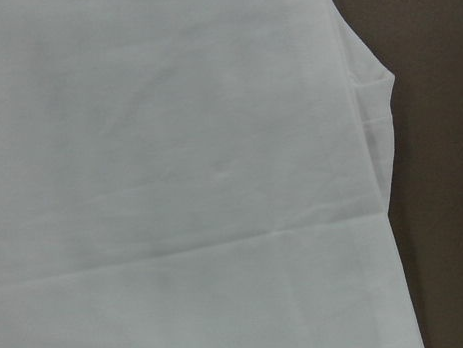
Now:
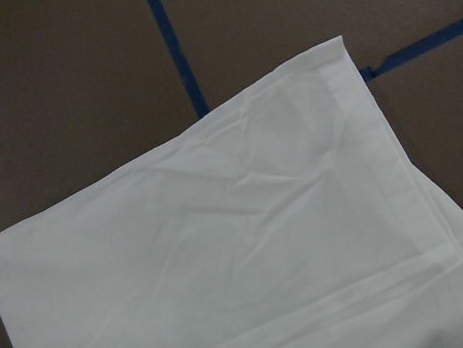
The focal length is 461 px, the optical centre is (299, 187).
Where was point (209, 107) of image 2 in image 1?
out of view
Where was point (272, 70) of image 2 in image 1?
out of view
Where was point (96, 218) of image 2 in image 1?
out of view
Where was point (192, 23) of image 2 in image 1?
out of view
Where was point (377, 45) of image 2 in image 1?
out of view
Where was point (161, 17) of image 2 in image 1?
out of view
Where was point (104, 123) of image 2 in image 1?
out of view
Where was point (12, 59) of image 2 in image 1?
out of view
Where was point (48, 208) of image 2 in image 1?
out of view
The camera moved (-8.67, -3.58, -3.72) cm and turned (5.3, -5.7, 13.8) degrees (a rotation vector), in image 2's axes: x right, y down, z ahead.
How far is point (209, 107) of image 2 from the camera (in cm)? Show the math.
In image 1: out of view, so can't triangulate
Depth by eye ≈ 34.5 cm
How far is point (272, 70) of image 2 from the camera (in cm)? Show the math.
In image 1: out of view, so can't triangulate
Depth by eye ≈ 33.7 cm
